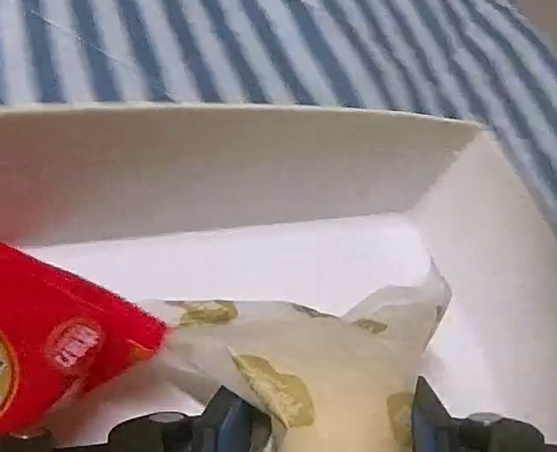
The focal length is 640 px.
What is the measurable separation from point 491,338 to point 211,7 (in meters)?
0.187

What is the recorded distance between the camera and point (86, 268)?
0.177 metres

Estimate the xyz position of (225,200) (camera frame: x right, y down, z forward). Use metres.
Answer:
(-0.016, -0.008, 0.197)

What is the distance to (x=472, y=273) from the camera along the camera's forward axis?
226 mm

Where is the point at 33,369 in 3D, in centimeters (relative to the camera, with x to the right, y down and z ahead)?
(-5.5, 3.1, 13.1)

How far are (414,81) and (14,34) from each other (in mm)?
187

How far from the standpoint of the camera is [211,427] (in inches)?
4.19

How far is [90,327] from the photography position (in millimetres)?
145

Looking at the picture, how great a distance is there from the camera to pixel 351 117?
0.194 m

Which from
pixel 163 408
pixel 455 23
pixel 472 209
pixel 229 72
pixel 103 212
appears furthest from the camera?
pixel 455 23

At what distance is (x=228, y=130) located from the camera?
17.8 cm

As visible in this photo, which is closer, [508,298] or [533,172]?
[508,298]

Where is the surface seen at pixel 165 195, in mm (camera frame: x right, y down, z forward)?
(-33, -9, 184)

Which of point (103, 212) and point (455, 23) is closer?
point (103, 212)

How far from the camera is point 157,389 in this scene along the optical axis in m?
0.157

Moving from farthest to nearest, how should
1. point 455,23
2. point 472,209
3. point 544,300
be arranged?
point 455,23 > point 472,209 > point 544,300

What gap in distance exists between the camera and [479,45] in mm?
340

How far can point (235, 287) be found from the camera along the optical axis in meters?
0.195

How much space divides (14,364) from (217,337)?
1.81 inches

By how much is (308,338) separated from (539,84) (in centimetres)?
26.1

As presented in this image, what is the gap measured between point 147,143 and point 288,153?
46 mm

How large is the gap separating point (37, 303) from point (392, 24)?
24.7cm

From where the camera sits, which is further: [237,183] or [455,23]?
[455,23]
